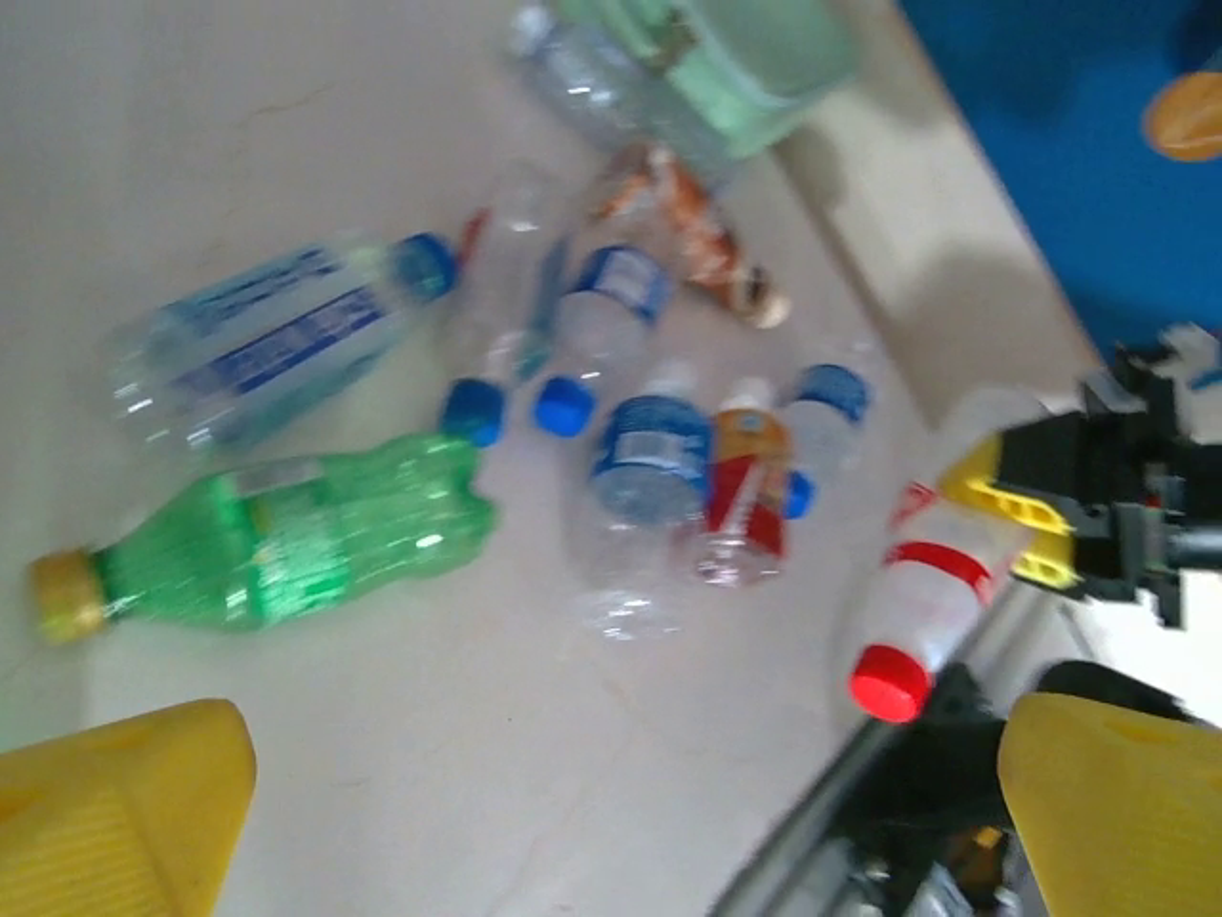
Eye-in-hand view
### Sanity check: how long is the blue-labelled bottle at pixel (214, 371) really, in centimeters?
15.8 centimeters

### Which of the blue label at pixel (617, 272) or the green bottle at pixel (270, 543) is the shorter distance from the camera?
the green bottle

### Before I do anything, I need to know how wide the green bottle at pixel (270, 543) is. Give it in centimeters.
5.6 centimeters

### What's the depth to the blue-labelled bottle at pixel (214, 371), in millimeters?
271 millimeters

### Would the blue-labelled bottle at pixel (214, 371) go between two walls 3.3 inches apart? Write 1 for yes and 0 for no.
1

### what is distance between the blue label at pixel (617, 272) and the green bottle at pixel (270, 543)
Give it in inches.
9.5 inches

